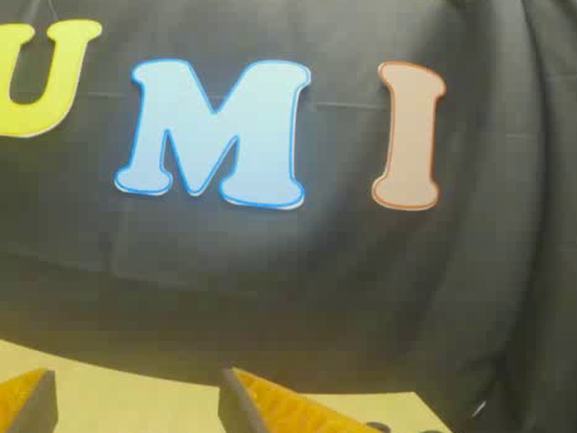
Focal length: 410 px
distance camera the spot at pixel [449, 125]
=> ~78.5 centimetres.
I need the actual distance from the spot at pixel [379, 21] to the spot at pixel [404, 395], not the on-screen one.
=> ~85.9 centimetres.
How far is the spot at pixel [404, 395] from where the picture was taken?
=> ~68.7 centimetres.
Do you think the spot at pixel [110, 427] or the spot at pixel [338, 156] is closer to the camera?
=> The spot at pixel [110, 427].
